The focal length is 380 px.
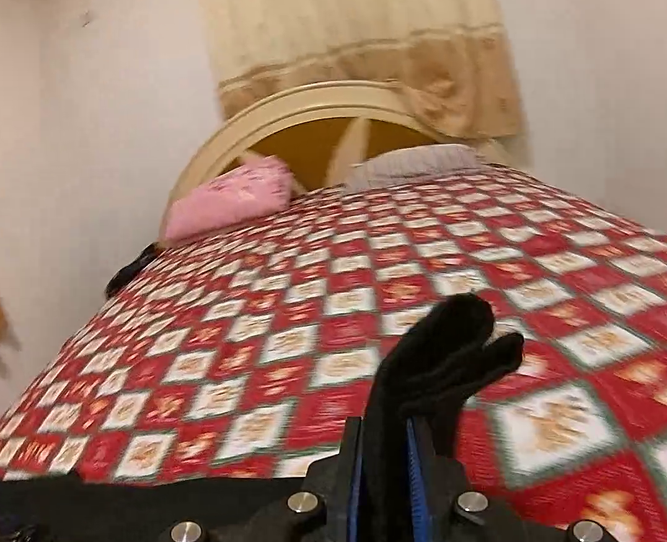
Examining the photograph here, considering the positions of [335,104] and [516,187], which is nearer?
[516,187]

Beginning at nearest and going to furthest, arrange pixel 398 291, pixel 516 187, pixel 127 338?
pixel 398 291 < pixel 127 338 < pixel 516 187

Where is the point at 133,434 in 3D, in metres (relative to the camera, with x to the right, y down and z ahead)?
(-0.295, 0.218, 0.456)

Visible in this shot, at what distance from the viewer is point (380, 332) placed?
1.678 ft

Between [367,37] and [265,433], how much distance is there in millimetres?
1877

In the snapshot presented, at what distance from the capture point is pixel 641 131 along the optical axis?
4.038ft

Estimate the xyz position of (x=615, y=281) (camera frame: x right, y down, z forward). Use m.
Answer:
(0.393, 0.001, 0.431)

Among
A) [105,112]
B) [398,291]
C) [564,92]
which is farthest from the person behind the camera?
[105,112]

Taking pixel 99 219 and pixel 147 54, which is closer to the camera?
pixel 147 54

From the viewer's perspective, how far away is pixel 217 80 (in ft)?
5.769

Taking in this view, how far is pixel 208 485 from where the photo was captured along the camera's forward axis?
0.991 ft

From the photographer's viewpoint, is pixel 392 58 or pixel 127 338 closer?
pixel 127 338

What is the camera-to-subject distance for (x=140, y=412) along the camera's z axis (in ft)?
1.644

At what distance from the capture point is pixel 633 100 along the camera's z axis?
121.7 cm

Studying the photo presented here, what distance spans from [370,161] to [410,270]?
1111 mm

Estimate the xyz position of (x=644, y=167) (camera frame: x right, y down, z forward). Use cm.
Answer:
(139.0, -54.7, 127.8)

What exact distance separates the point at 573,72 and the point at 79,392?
2.350 m

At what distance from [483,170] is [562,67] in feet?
2.893

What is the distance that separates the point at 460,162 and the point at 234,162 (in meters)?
1.103

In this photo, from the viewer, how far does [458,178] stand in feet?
4.587

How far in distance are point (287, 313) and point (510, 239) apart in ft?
1.519

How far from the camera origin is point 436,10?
1523mm

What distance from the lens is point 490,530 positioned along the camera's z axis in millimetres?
55
